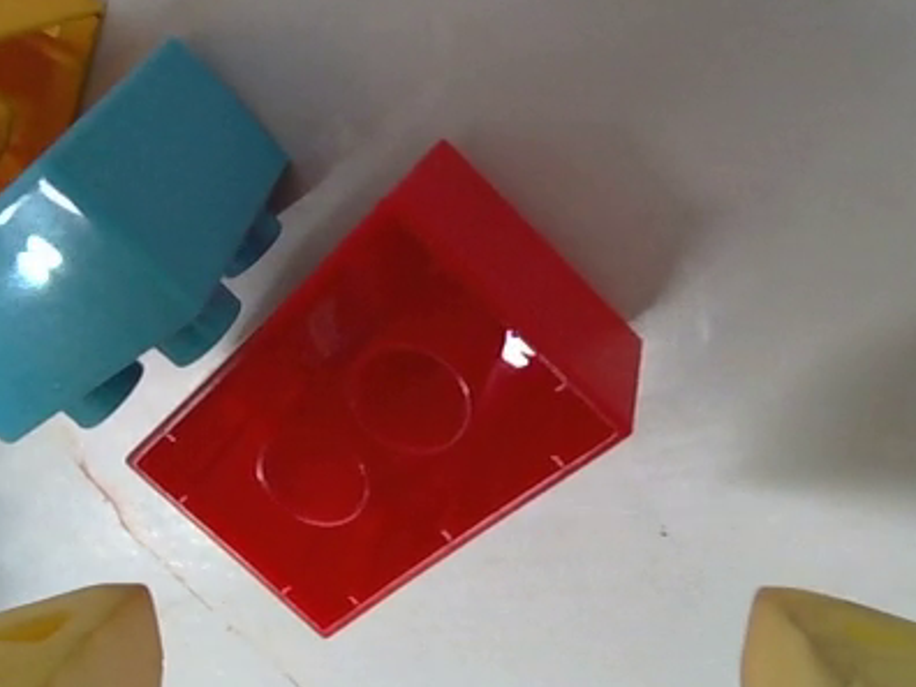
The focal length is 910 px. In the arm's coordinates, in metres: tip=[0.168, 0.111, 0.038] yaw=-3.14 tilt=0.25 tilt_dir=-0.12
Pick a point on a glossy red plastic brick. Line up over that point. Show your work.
Glossy red plastic brick: at (399, 389)
Spot straight below the gripper: (503, 479)
Offset right in the image ~ -0.008 m
Offset up in the image ~ 0.023 m
Image right, in the arm's axes = (cos(yaw), sin(yaw)) = (cos(-3.14), sin(-3.14)) = (-1.000, -0.002)
Image up, in the arm's axes = (-sin(yaw), cos(yaw)) = (0.002, -1.000)
Move = offset right * image right + offset up * image up = -0.008 * (-1.000, -0.002) + 0.023 * (0.002, -1.000) = (0.008, -0.023) m
Target = tip + move = (0.168, 0.111) + (0.008, -0.023) = (0.176, 0.088) m
Distance to move = sqrt(0.008**2 + (-0.023)**2) = 0.024 m
Lined up to begin with (within 0.02 m)? 0.024 >= 0.02, so no
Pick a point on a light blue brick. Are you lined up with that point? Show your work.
Light blue brick: at (89, 297)
Spot straight below the gripper: (503, 479)
Offset right in the image ~ -0.033 m
Offset up in the image ~ 0.036 m
Image right, in the arm's axes = (cos(yaw), sin(yaw)) = (cos(-3.14), sin(-3.14)) = (-1.000, -0.002)
Image up, in the arm's axes = (-sin(yaw), cos(yaw)) = (0.002, -1.000)
Move = offset right * image right + offset up * image up = -0.033 * (-1.000, -0.002) + 0.036 * (0.002, -1.000) = (0.033, -0.036) m
Target = tip + move = (0.168, 0.111) + (0.033, -0.036) = (0.201, 0.075) m
Distance to move = sqrt(0.033**2 + (-0.036)**2) = 0.049 m
Lined up (within 0.02 m)? 0.049 >= 0.02, so no
